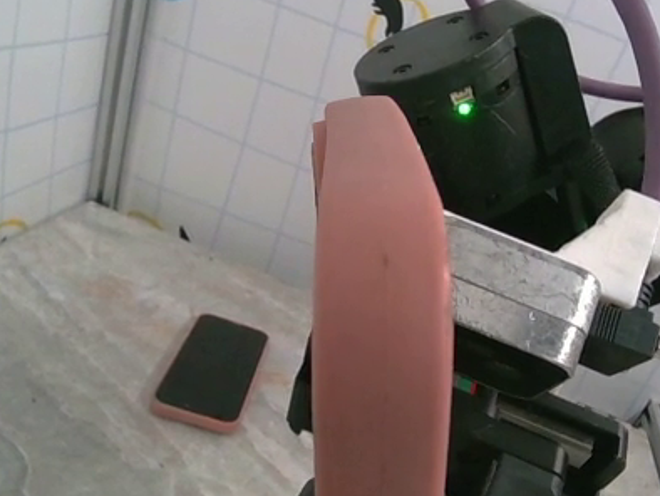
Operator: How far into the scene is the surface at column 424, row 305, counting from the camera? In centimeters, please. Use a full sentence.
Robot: The distance between the lens and the surface at column 424, row 305 is 5.6 cm.
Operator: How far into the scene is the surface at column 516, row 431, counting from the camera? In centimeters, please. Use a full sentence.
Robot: The distance between the lens and the surface at column 516, row 431 is 18.6 cm.
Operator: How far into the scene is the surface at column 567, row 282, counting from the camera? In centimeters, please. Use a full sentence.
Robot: The distance between the lens and the surface at column 567, row 282 is 13.8 cm.
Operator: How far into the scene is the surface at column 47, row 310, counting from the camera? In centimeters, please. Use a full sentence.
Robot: The distance between the lens and the surface at column 47, row 310 is 59.7 cm.
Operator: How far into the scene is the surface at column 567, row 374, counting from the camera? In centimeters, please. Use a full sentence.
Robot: The distance between the lens and the surface at column 567, row 374 is 13.7 cm.
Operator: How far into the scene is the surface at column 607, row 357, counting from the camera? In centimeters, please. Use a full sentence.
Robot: The distance between the lens and the surface at column 607, row 357 is 13.8 cm.
